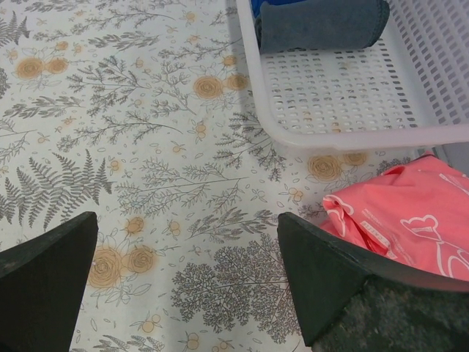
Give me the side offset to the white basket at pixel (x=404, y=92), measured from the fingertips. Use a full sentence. Centering the tool tip on the white basket at pixel (x=404, y=92) calls for a sideways translation of 28.0 cm to the right.
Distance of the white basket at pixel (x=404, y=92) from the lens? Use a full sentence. Relative to the camera, the white basket at pixel (x=404, y=92) sits at a depth of 40.9 cm.
